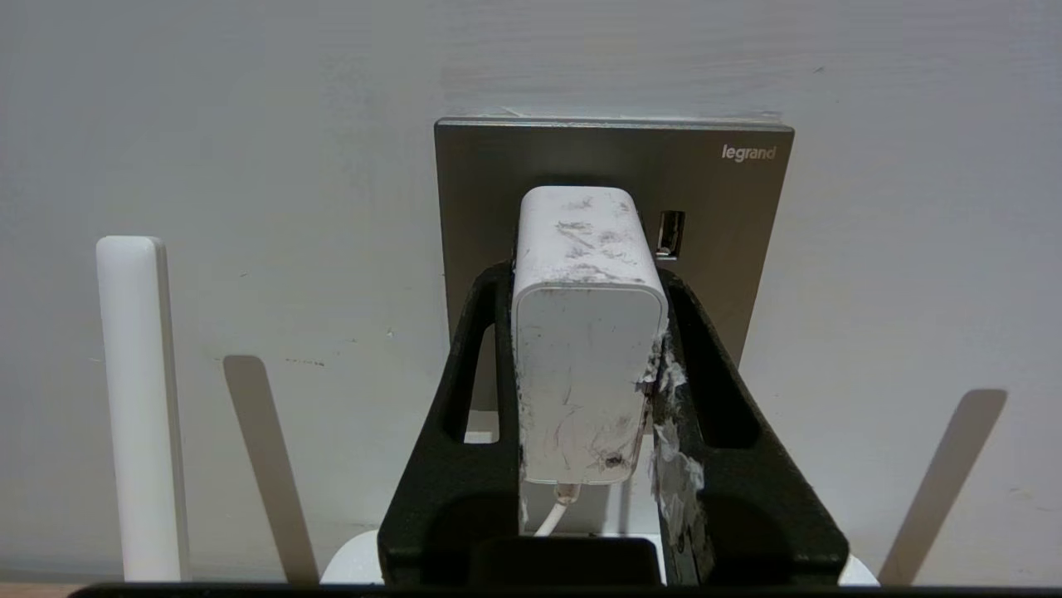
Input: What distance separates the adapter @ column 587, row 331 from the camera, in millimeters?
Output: 105 millimeters
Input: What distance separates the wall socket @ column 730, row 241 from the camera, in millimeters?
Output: 150 millimeters
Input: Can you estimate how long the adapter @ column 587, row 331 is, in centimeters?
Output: 7.0 centimeters
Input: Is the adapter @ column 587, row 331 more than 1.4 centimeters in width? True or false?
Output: true
